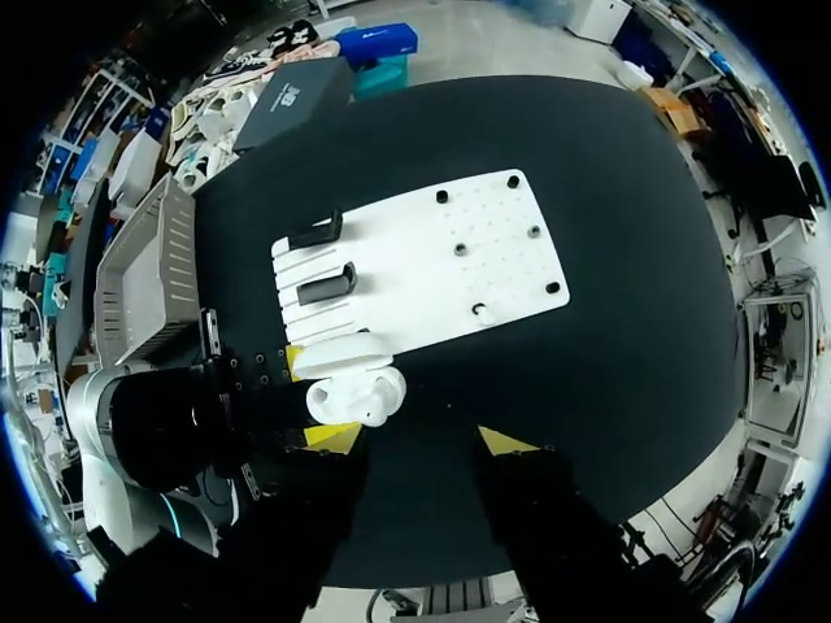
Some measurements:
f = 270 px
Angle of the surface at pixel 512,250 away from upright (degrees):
90
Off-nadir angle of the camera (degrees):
7
